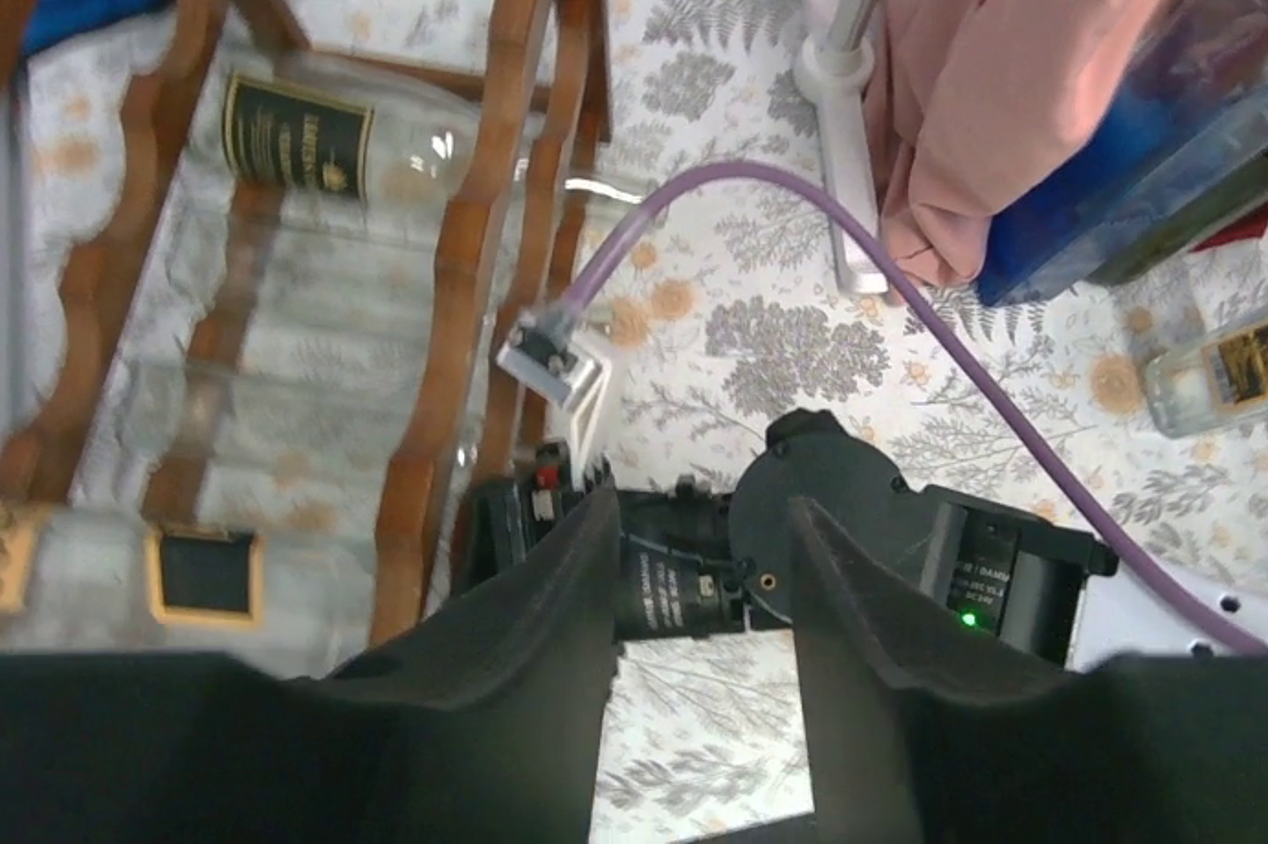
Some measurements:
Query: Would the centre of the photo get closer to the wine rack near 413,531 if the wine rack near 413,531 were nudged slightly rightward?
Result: yes
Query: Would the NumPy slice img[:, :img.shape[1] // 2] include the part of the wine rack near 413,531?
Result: yes
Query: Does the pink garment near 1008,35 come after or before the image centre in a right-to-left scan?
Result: before
